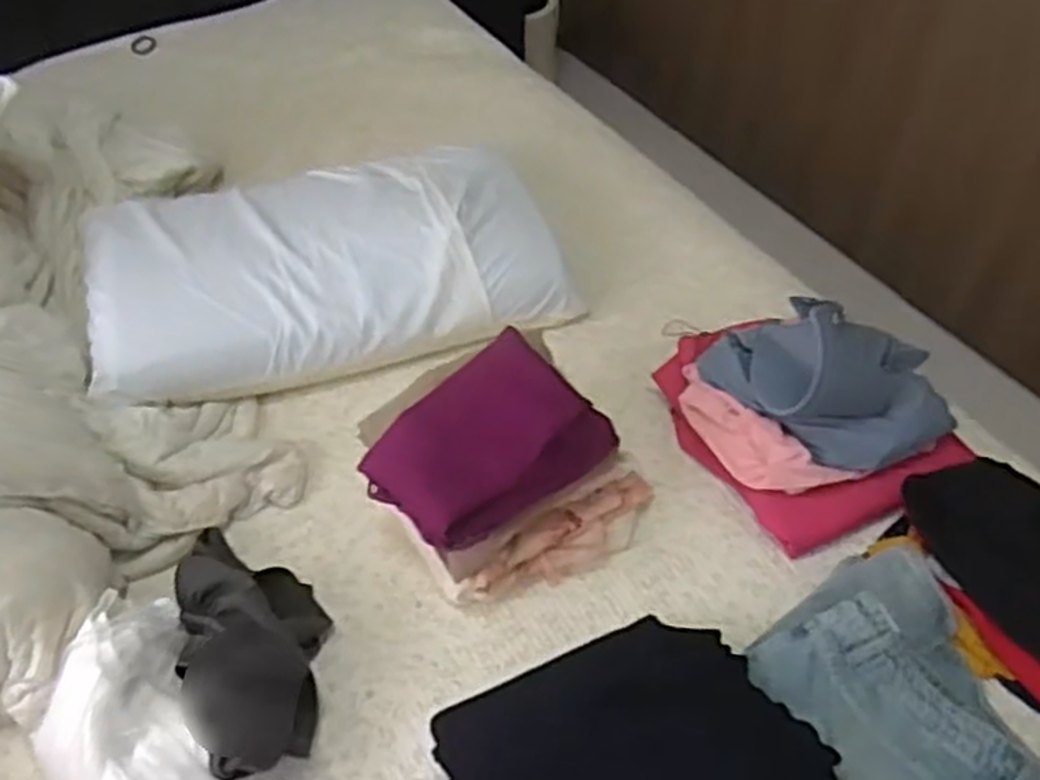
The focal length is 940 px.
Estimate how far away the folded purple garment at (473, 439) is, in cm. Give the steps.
Endpoints: (371, 498), (546, 360)
Real size ≈ 24.3 cm
Size in the image = √((546 − 371)² + (498 − 360)²) = 223 px
Depth = focal length × real size / size in the image = 940 × 24.3 / 223 = 102.4 cm
